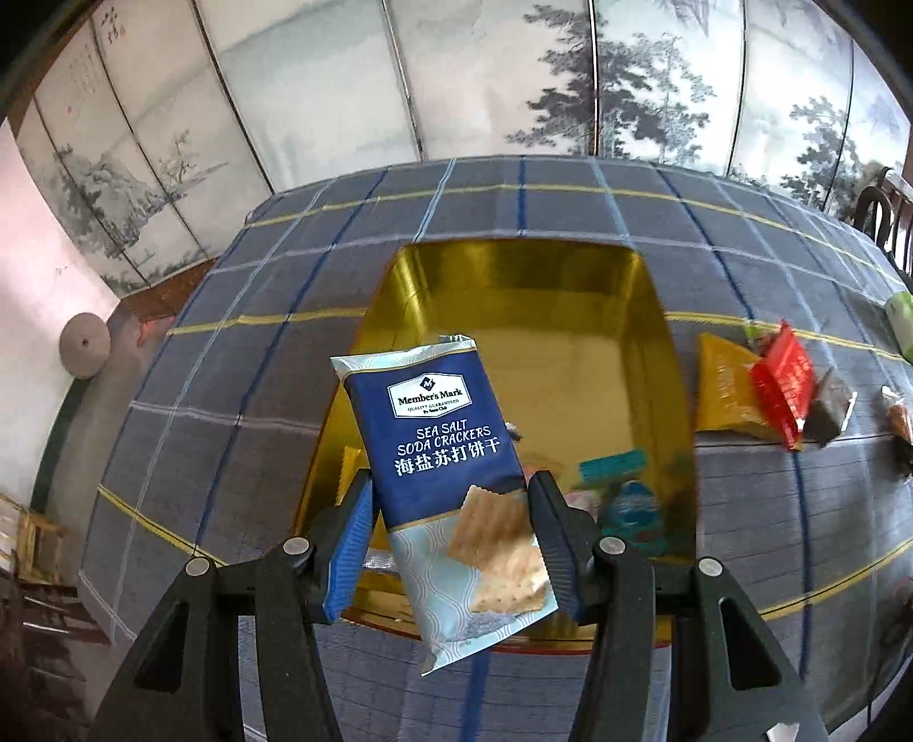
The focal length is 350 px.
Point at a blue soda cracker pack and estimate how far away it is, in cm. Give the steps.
Position in the image: (445, 467)
Edge pixels: (383, 514), (523, 474)
Apparent span = √((523 - 383)² + (514 - 474)²) = 146 px
Real span ≈ 4.7 cm
Depth = focal length · real span / apparent span = 350 · 4.7 / 146 = 11.3 cm
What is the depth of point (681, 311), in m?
0.233
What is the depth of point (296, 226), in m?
0.410
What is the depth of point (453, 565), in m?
0.098
